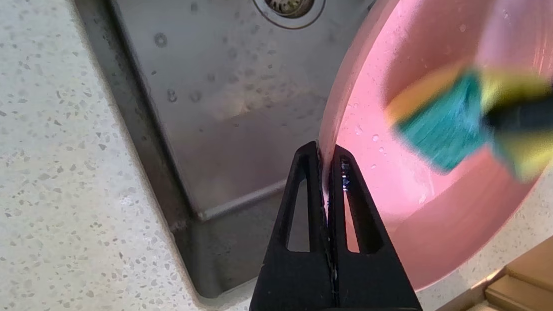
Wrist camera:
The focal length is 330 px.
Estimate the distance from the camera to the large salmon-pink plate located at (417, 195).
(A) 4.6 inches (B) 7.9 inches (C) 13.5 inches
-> (B)
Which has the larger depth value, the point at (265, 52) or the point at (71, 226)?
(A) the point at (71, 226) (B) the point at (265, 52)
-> (B)
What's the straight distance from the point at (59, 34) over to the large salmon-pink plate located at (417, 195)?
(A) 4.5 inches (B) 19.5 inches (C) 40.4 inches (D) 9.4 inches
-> (D)
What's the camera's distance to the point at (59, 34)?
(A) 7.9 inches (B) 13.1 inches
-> (A)
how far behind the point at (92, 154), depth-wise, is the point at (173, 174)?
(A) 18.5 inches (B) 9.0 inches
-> (B)
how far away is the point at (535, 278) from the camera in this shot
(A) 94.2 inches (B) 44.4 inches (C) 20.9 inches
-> (B)
